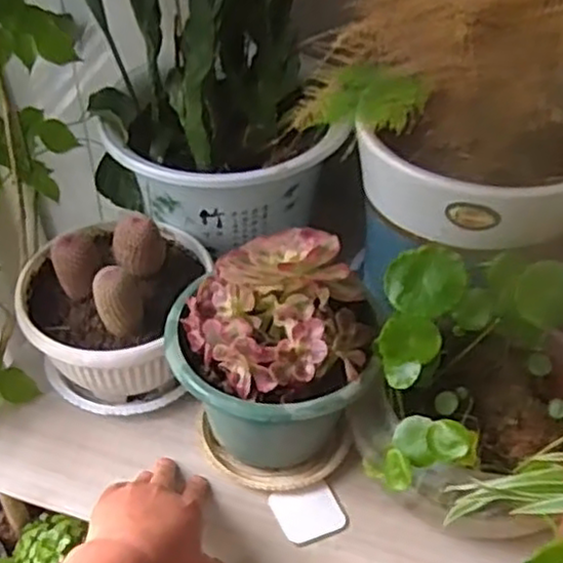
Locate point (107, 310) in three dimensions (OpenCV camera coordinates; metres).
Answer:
(-0.139, 0.023, 0.570)

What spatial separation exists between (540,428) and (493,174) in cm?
20.8

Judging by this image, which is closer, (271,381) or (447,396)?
(271,381)

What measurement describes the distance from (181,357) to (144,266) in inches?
4.92

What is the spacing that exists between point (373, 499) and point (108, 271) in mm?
277

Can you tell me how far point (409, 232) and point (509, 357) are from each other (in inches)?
5.04

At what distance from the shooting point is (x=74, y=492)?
572 mm

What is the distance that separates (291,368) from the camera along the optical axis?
0.498 metres

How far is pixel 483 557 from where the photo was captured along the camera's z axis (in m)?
0.543

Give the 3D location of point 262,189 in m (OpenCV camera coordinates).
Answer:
(-0.019, -0.076, 0.655)

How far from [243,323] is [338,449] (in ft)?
0.590

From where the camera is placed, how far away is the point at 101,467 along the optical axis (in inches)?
23.65

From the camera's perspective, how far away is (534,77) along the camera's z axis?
548 mm

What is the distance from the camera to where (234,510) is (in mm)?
563

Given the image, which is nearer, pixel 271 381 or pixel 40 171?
pixel 271 381

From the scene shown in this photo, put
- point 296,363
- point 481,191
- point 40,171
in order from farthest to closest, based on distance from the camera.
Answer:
point 40,171 > point 481,191 > point 296,363

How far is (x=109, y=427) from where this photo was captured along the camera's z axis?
620 mm

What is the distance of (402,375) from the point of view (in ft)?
1.664

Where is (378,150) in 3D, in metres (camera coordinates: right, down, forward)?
(0.070, -0.095, 0.591)

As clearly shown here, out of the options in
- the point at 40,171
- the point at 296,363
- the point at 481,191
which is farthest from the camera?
the point at 40,171

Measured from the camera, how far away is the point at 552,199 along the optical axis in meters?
0.576

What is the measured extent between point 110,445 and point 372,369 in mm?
246

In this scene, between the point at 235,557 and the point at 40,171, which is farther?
the point at 40,171
